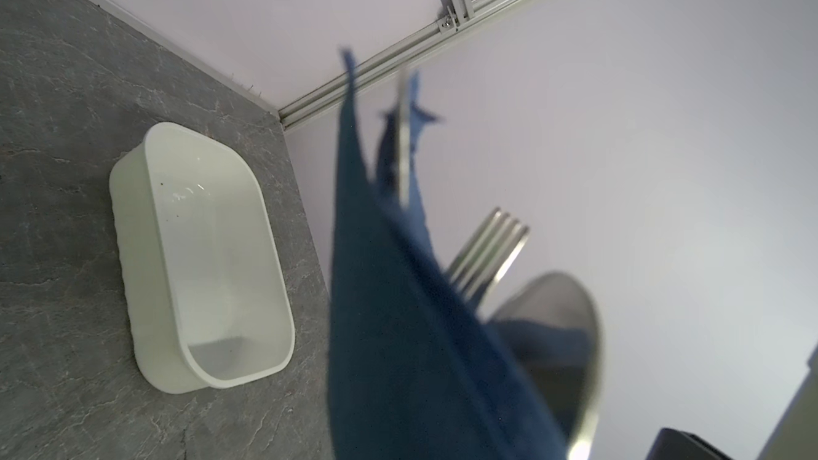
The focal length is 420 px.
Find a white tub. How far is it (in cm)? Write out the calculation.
Position in the image: (198, 256)
Edges: (121, 266), (273, 243)
Span in pixels = sqrt((273 - 121)^2 + (266 - 243)^2) = 154 px
True span ≈ 16.5 cm
Distance from the camera = focal length * true span / span in pixels = 420 * 16.5 / 154 = 45.0 cm
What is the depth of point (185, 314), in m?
0.421
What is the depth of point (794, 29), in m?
0.628
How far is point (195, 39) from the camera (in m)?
0.603
